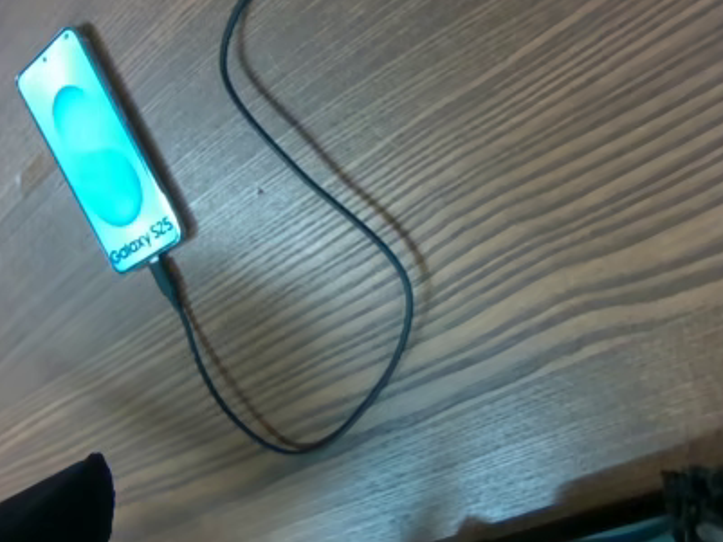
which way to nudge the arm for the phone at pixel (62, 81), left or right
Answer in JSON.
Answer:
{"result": "left"}
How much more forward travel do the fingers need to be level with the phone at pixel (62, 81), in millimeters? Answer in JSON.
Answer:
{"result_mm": 311}
